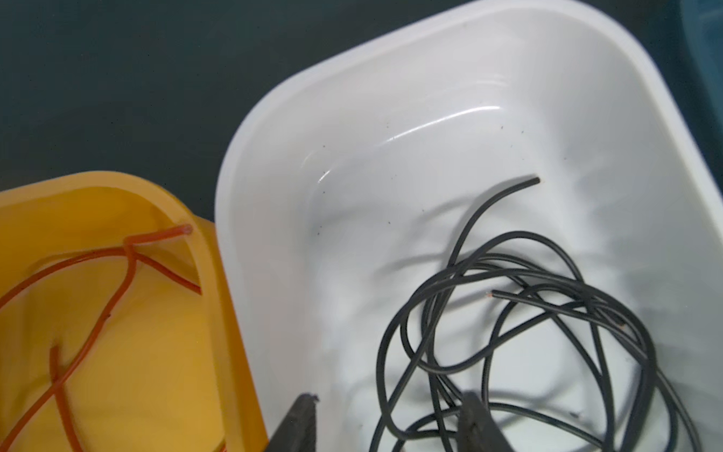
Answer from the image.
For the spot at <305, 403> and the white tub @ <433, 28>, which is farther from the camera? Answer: white tub @ <433, 28>
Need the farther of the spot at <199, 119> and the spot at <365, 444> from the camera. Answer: spot at <199, 119>
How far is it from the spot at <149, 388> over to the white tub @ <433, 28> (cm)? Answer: 20.9
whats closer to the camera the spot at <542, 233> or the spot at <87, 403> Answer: spot at <542, 233>
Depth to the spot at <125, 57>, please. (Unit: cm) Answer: 22.2
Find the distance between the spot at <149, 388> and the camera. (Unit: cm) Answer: 19.6
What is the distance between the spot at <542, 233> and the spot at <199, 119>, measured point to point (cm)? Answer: 19.4
